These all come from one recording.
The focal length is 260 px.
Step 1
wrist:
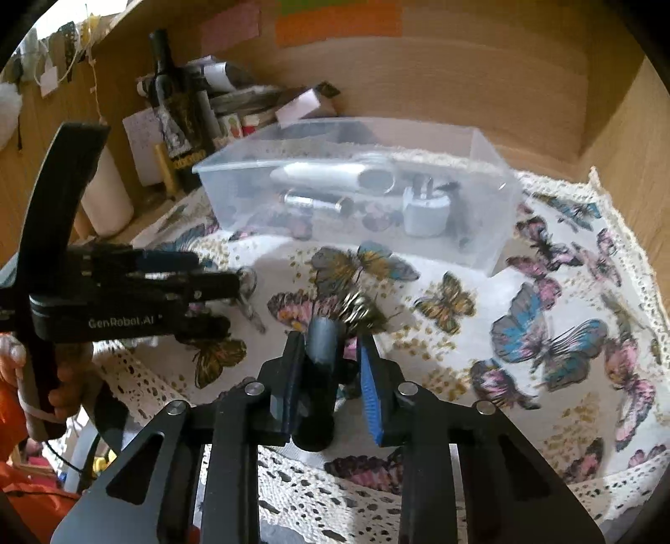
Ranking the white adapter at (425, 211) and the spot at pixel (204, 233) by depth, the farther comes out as the spot at pixel (204, 233).
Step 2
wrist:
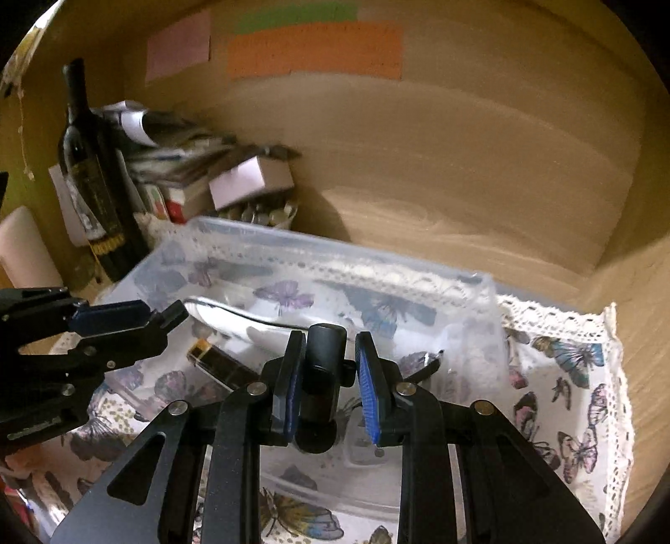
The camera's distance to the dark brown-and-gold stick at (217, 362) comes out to 17.3 centimetres.
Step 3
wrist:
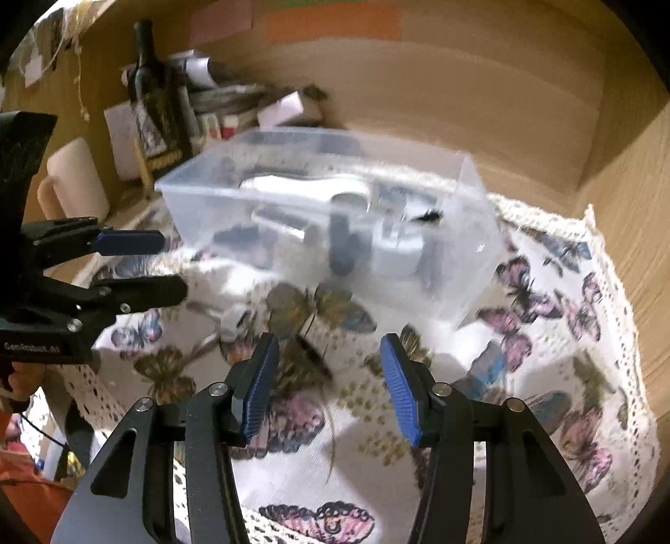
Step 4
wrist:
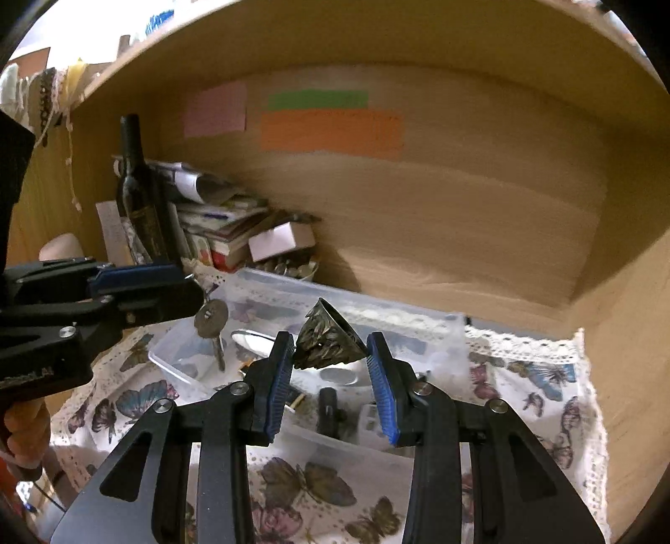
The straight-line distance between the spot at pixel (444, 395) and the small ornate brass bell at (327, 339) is 5.6 centimetres.
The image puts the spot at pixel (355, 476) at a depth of 16.7 centimetres.
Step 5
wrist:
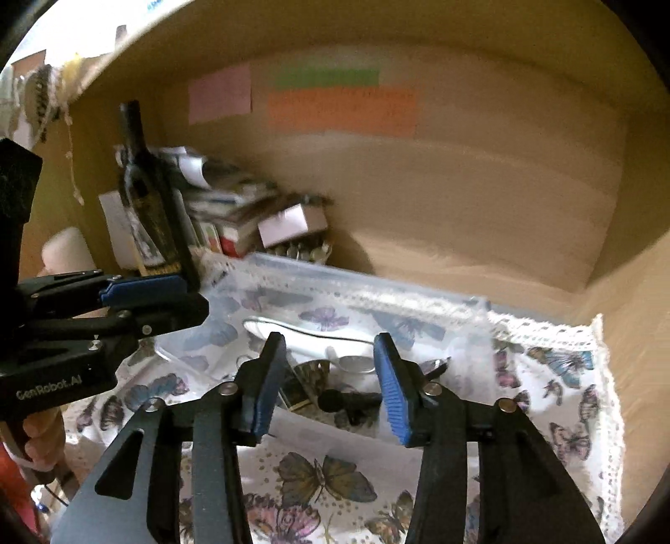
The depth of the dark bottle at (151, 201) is 25.4 centimetres.
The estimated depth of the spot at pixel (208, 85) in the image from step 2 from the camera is 24.6 centimetres.
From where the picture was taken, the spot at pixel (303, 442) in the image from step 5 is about 18.4 centimetres away.
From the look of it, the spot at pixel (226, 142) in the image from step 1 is 34.7 centimetres from the camera.
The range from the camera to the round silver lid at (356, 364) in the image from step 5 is 22.7 centimetres.
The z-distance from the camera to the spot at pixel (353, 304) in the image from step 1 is 14.3 centimetres.
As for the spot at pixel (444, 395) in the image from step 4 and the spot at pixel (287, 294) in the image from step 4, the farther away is the spot at pixel (287, 294) in the image from step 4.
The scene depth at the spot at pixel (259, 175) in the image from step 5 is 38.2 centimetres.
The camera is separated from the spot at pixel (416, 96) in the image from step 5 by 24.0 centimetres.
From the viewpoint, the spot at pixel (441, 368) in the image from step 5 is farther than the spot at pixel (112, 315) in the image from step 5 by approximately 14.0 centimetres.
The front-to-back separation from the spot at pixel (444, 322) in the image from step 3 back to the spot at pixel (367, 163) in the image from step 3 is 12.6 centimetres.
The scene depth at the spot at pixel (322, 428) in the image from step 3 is 12.6 centimetres.
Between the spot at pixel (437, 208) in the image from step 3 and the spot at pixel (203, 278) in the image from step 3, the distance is 25.8 centimetres.
